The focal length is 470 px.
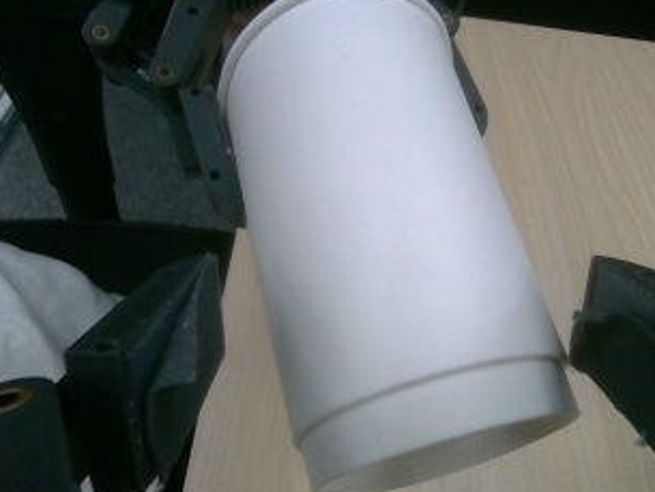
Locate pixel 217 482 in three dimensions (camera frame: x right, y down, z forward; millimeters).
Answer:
(-50, 108, 215)

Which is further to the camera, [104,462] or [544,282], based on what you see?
[544,282]

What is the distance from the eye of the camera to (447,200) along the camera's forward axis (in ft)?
0.259

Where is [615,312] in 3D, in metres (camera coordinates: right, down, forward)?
(0.051, 0.012, 0.079)

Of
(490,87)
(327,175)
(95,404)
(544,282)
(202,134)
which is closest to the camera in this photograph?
(95,404)

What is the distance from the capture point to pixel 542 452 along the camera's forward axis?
227 mm

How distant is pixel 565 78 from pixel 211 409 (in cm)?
37.3

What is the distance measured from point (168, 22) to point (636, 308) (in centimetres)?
14.8

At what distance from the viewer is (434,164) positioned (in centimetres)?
8.2

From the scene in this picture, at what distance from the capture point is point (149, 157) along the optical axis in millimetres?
1060

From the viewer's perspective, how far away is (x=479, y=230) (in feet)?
0.259

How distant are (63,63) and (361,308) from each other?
0.384 meters

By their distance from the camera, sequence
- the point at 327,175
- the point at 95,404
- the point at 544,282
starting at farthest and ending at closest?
1. the point at 544,282
2. the point at 327,175
3. the point at 95,404

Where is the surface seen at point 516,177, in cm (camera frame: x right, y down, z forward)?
(13.4, -4.9, 32.1)

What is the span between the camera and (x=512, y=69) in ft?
1.257

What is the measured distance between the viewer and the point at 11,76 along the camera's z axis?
0.371 meters

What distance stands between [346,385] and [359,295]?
14mm

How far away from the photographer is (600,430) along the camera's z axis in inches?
9.18

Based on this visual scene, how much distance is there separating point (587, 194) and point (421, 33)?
0.271m

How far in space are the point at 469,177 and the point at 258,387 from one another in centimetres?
18.6

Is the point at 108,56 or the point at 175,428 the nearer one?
the point at 175,428

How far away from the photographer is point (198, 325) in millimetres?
79

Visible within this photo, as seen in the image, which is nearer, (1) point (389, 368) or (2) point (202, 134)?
(1) point (389, 368)
